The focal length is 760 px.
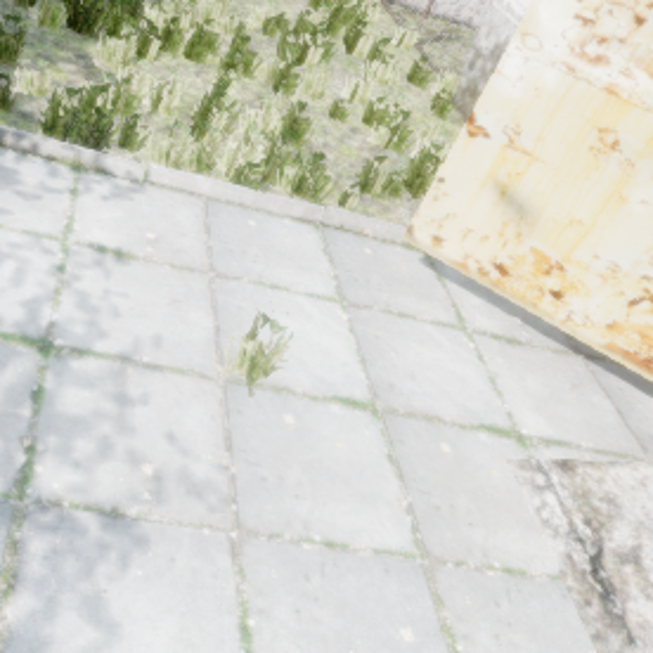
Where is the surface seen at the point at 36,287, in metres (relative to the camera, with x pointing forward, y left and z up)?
(4.31, 1.74, 0.24)

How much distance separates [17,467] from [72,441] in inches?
12.1

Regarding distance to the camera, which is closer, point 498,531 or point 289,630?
point 289,630

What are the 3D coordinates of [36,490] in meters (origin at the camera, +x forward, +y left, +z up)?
(3.36, 1.32, -0.73)

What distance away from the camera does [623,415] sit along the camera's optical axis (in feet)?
19.3

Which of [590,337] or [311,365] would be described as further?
[590,337]

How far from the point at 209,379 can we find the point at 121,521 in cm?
111

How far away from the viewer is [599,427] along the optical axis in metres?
5.65

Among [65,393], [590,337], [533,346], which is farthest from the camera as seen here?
[533,346]

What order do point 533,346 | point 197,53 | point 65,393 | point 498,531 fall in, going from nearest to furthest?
point 65,393 < point 498,531 < point 533,346 < point 197,53

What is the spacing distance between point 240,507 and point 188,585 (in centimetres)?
52

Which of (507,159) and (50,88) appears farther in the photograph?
(50,88)

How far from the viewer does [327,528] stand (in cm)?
395

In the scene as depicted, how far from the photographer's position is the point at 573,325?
5518 millimetres

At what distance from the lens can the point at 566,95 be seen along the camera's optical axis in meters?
4.84

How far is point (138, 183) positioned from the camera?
18.5 feet

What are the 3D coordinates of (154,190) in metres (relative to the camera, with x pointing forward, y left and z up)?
(5.65, 1.35, 1.07)

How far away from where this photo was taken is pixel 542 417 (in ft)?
17.9

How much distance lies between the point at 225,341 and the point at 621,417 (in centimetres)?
294

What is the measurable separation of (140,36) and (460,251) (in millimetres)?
4116

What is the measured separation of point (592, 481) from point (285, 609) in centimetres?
229

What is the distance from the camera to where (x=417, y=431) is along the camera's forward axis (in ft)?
15.7

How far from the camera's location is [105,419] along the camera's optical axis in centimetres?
382
